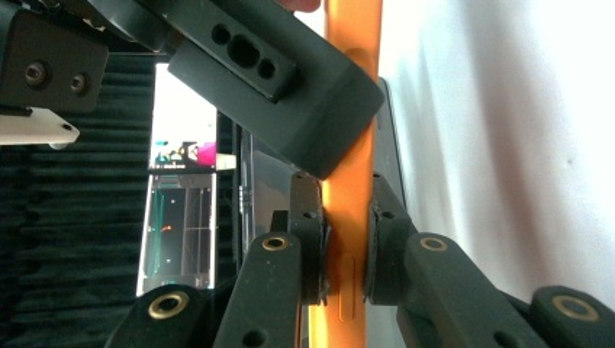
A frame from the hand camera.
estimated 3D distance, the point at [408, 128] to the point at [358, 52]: 13.8cm
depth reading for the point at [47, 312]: 174.9cm
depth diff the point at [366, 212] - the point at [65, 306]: -168.1cm
